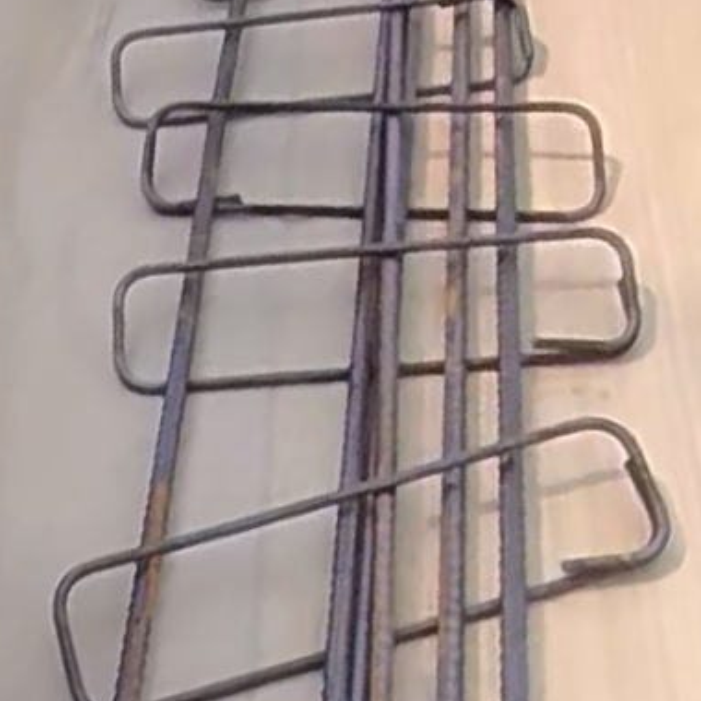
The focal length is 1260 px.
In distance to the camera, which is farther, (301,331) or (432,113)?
(432,113)

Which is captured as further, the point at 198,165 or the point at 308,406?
the point at 198,165

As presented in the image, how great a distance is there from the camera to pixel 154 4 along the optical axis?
104.4 centimetres

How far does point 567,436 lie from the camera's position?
2.248ft

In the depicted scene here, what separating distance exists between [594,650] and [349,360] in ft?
0.724

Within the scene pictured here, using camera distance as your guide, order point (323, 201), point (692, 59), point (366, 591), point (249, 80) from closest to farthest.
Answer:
1. point (366, 591)
2. point (323, 201)
3. point (249, 80)
4. point (692, 59)

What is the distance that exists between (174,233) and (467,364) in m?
0.217

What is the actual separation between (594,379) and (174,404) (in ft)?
0.800

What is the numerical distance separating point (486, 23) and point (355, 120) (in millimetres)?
160

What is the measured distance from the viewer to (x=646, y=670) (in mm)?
616

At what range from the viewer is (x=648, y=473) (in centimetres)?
66.7

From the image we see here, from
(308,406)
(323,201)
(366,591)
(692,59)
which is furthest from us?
(692,59)

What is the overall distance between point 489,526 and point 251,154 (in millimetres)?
347

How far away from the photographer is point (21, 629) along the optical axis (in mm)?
649

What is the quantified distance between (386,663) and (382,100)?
0.469m

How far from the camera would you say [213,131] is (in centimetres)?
91.2

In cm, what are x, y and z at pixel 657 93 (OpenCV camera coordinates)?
(28.6, -24.1, 123.6)

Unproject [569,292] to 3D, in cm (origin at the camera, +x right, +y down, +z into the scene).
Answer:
(13.3, -3.5, 79.7)

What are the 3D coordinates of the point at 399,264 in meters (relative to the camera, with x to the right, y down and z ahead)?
(0.029, -0.052, 0.780)

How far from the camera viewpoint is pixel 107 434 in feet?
2.382

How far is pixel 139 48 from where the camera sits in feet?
3.170

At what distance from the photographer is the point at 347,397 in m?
0.729

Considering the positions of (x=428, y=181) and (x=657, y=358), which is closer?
(x=657, y=358)
